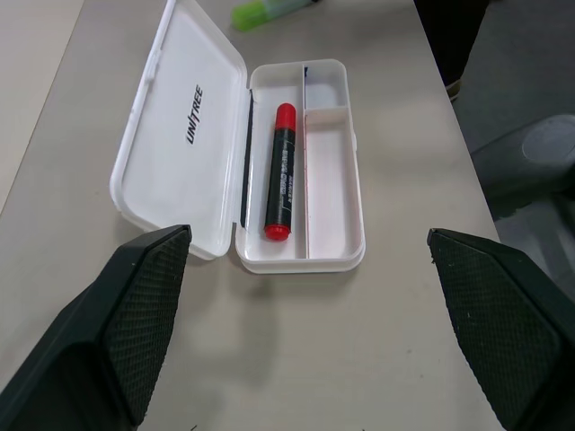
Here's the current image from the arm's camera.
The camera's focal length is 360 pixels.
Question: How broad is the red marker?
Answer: 1.7cm

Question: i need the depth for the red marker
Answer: 25.5cm

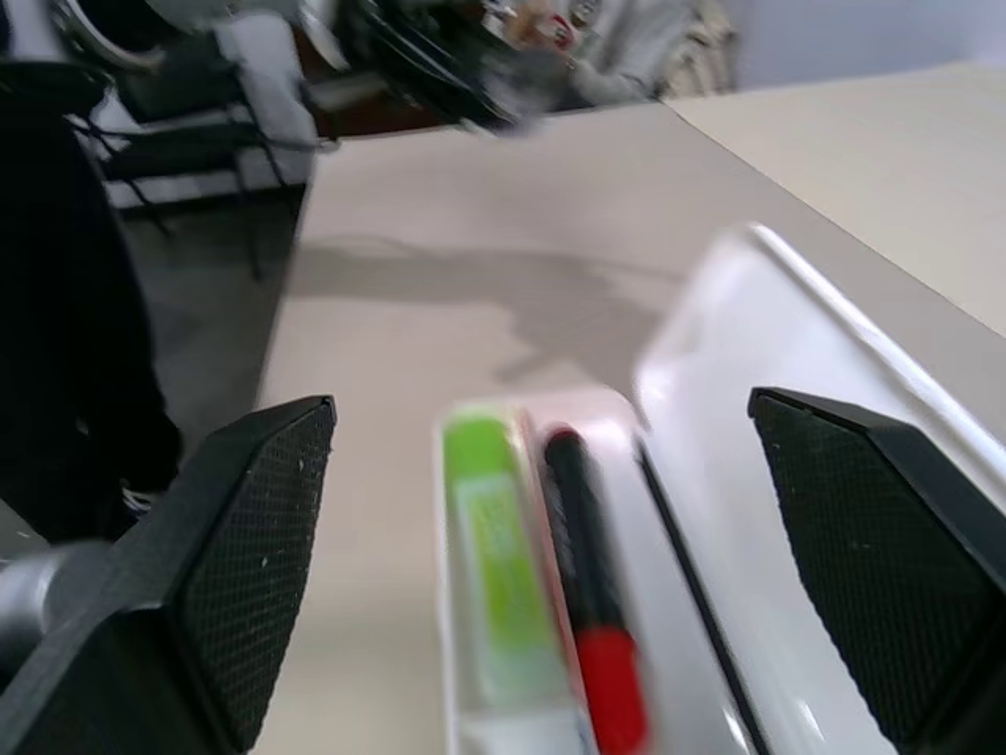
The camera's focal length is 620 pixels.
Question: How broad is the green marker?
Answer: 2.4cm

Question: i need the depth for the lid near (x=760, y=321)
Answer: 21.9cm

